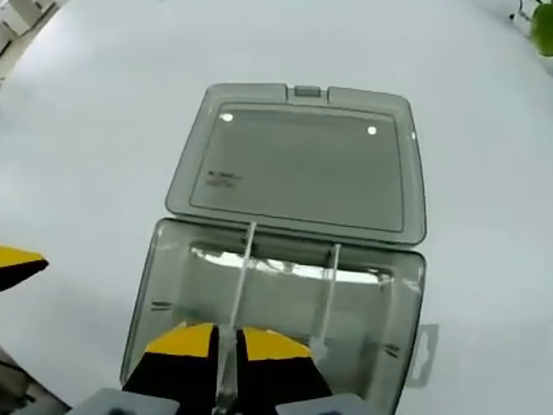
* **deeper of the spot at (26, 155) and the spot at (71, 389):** The spot at (26, 155)
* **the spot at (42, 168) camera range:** 24.7 centimetres
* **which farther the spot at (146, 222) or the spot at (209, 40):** The spot at (209, 40)
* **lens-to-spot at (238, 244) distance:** 18.5 centimetres
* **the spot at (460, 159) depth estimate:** 20.0 centimetres
